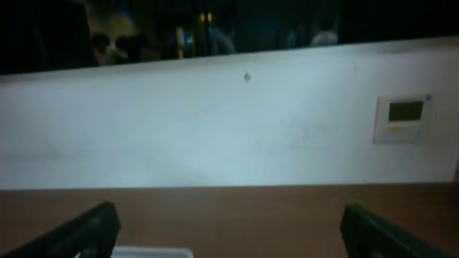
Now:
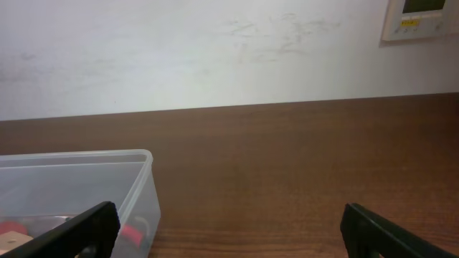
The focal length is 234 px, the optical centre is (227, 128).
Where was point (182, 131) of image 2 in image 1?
[206, 214]
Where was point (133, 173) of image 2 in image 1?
out of view
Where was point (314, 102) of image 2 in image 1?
[320, 188]
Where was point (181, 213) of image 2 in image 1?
out of view
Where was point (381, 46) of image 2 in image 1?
[373, 144]
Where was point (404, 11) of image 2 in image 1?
[389, 120]
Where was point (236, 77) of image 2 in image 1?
[252, 165]
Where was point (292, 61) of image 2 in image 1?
[299, 153]
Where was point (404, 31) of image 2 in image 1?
[392, 135]
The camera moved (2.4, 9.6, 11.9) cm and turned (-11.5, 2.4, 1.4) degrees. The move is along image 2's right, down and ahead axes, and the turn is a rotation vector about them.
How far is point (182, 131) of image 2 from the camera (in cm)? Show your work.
Match in image 1: (206, 214)
Lens distortion: small
Without the rotation = (206, 214) rotated by (11.5, -2.4, -1.4) degrees = (199, 165)
Shift in y = 165 - 131 = 34 px
Pixels from centre = 165 - 128 = 37 px
Depth = (focal length · move down - pixels from centre · move ahead) / shift = (234 · 9.6 - 37 · 11.9) / 34 = (2246.4 - 440.3) / 34 = 1806.1 / 34 = 53.1 cm
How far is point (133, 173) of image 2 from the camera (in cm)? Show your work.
Match in image 1: out of view, so can't triangulate
Depth by eye ≈ 29.2 cm
